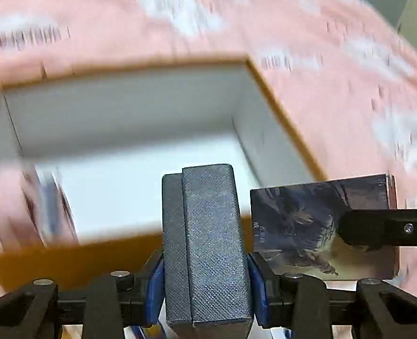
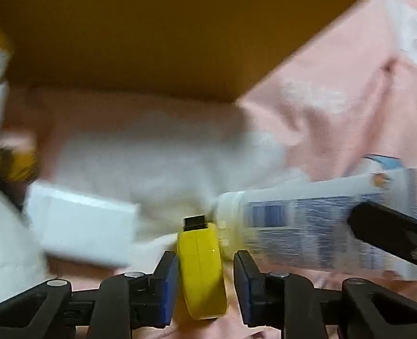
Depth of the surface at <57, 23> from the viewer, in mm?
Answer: Roughly 130 mm
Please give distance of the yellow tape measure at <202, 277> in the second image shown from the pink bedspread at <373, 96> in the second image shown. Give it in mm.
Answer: Roughly 203 mm
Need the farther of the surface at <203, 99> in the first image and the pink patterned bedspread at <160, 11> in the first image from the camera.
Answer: The pink patterned bedspread at <160, 11> in the first image
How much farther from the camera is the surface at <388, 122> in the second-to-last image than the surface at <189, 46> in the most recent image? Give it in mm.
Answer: 335 mm
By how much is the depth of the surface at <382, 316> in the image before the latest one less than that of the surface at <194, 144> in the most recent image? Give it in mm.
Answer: 125 mm
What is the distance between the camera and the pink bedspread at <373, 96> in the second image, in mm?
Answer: Roughly 255 mm
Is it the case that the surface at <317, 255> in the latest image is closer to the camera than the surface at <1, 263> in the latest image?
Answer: No
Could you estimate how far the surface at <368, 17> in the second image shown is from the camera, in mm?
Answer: Roughly 280 mm
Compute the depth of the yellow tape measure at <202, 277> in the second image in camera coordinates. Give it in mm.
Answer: Roughly 141 mm
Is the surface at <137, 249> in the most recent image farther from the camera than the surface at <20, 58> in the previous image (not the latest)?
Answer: No
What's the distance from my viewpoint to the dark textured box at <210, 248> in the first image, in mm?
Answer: Roughly 127 mm
